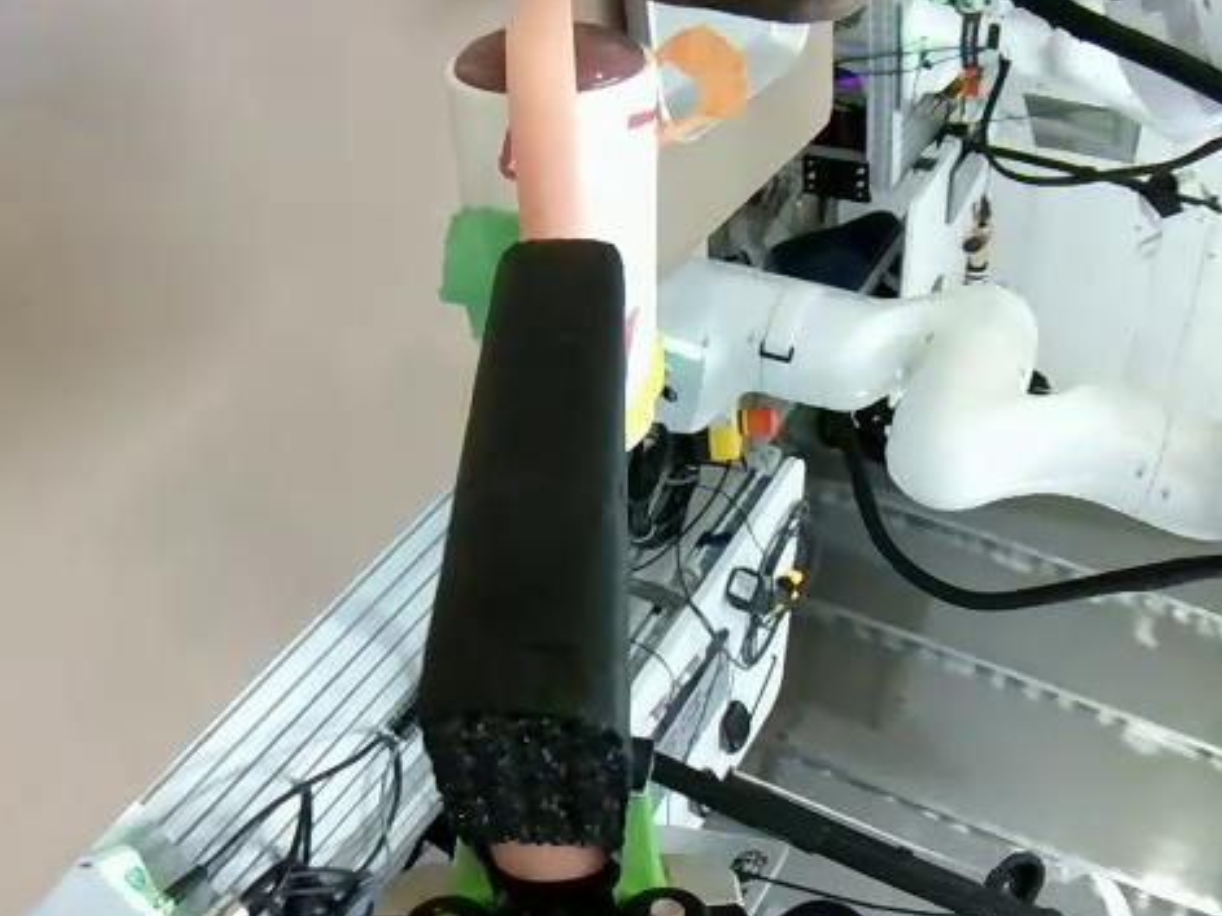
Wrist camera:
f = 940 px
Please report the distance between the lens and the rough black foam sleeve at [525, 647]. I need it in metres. Roughly 0.086 metres.
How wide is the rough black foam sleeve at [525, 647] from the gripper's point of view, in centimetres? 1.8 centimetres or so.
